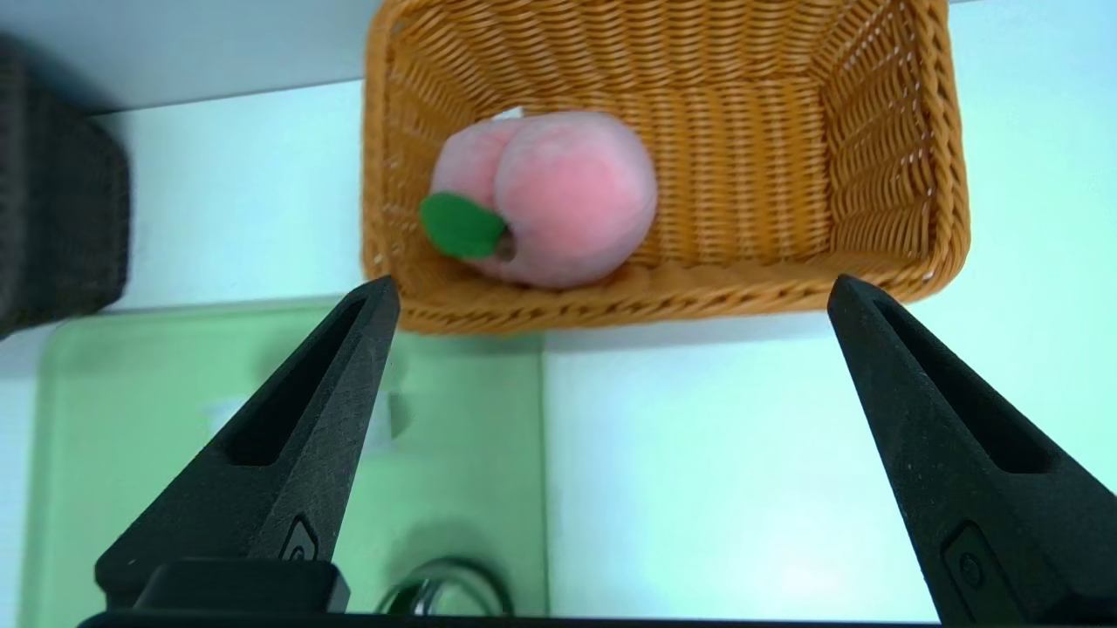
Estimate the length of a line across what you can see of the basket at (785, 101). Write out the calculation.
Physical span: about 29.5 cm
Edges: (364, 167), (963, 167)
Span in pixels = 963 - 364 = 599 px
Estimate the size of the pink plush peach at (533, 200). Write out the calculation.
Physical span: about 11.5 cm
Edges: (424, 200), (655, 200)
Span in pixels = 655 - 424 = 231 px
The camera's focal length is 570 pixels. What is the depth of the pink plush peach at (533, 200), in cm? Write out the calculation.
Depth = focal length * physical span / span in pixels = 570 * 11.5 / 231 = 28.4 cm
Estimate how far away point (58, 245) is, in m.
0.36
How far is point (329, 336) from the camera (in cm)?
9.8
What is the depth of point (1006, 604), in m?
0.07
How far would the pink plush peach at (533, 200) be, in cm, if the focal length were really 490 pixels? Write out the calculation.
Depth = focal length * physical span / span in pixels = 490 * 11.5 / 231 = 24.4 cm
